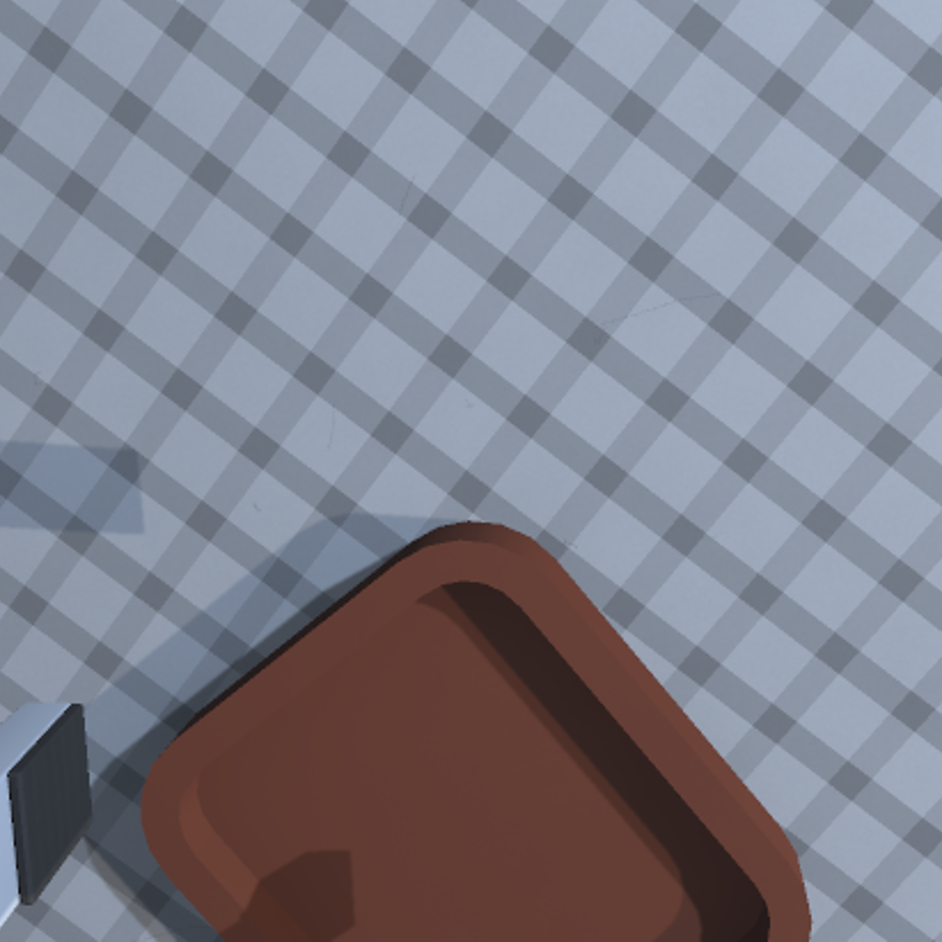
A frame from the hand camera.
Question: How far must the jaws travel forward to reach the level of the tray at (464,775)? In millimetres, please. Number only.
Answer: 80

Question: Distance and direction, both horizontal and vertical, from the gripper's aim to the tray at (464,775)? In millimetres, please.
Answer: 18 left, 45 down

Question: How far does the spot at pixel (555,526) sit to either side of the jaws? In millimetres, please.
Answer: 2 left

